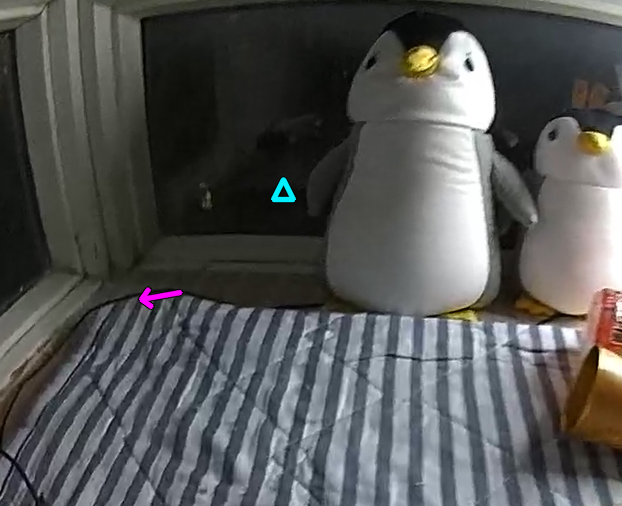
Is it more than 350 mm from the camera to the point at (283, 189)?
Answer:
yep
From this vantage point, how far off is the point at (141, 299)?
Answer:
560 mm
